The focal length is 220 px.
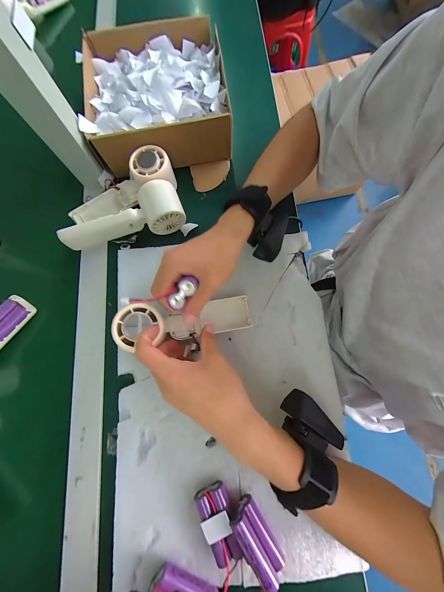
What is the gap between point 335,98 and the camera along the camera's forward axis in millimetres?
251

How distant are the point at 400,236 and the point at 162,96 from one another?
0.351 meters

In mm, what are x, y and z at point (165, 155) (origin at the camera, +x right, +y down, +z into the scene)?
(-80, -197, 304)

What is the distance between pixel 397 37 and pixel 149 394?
1.498 feet

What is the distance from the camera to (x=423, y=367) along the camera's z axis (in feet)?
0.651

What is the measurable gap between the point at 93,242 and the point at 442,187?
1.271 ft

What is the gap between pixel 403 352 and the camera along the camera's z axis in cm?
21.9

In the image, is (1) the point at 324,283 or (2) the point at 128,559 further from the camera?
(1) the point at 324,283

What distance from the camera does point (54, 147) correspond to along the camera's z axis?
0.286 meters

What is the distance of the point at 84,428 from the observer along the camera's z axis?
27.9 cm

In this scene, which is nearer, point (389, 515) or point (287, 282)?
point (389, 515)

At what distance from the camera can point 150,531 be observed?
0.244 metres

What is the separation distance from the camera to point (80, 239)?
29.5 centimetres

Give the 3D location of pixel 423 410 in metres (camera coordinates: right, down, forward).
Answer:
(0.209, 0.119, 0.225)

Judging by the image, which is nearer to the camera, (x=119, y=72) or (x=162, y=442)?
(x=162, y=442)

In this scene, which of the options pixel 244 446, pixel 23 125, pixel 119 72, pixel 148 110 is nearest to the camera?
pixel 244 446

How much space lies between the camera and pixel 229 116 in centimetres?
29.4

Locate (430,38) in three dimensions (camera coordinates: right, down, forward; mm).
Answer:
(160, -198, 166)

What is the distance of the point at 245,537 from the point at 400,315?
27.3cm

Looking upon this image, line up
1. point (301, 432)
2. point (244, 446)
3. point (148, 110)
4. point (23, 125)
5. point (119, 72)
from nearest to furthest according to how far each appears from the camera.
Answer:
point (244, 446), point (301, 432), point (23, 125), point (148, 110), point (119, 72)

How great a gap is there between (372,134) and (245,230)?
0.164 m

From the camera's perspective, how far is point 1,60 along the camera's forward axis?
20.0 cm

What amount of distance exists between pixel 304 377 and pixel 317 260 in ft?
0.965
